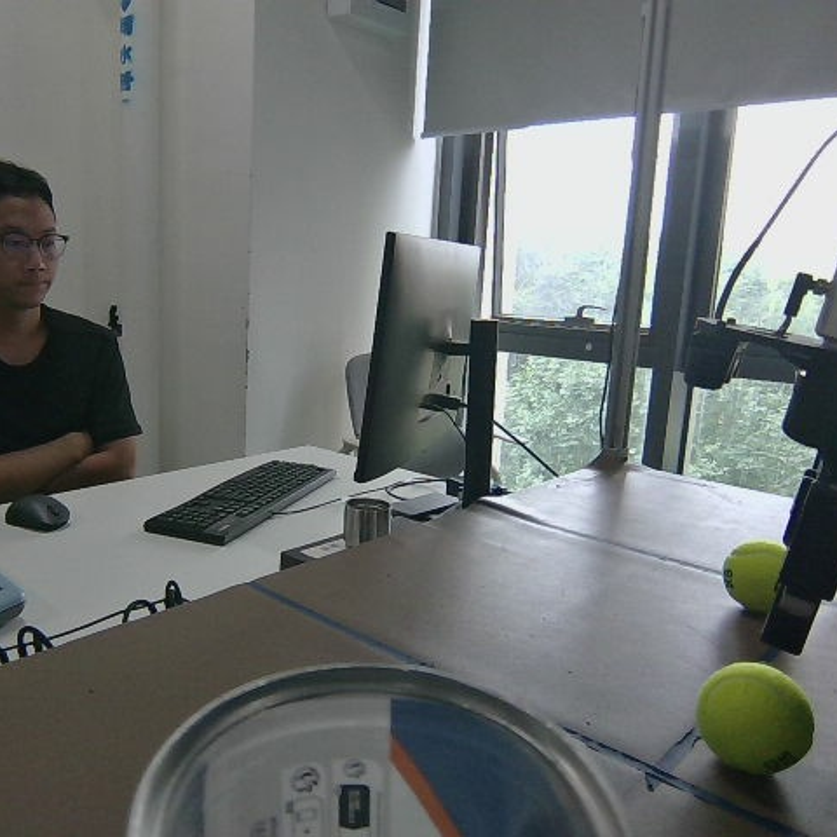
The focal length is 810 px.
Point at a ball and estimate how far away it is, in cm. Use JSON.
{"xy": [754, 715], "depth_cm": 49.7}
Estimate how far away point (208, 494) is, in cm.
138.4
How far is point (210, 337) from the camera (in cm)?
258.3
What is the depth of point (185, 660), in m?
0.639
